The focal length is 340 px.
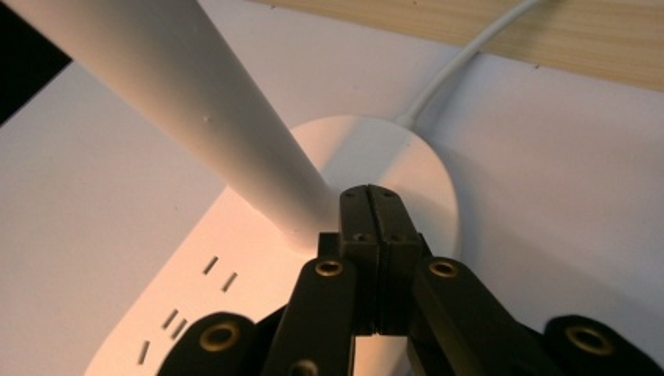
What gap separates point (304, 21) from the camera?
0.247m

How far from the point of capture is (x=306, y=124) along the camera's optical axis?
15.6 cm

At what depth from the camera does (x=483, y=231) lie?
136mm

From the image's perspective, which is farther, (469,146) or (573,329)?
(469,146)

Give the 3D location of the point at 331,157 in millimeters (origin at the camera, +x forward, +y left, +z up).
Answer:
(141, 0, 13)

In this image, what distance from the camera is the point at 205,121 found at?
0.068 meters

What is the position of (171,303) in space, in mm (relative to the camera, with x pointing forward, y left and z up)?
(134, 63, -46)

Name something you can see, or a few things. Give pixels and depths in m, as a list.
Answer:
- post [188,102]: 0.064 m

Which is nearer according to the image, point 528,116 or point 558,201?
point 558,201

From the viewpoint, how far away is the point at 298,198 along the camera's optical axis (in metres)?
0.101

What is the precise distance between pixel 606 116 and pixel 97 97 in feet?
1.204

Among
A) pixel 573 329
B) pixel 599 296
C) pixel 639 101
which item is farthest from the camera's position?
pixel 639 101

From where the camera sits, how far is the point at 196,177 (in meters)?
0.208

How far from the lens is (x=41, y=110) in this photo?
1.100 ft

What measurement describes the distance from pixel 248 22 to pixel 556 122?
23.4cm

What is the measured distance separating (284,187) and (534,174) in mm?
107

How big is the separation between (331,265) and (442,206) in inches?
2.35

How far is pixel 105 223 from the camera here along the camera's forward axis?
0.218 meters
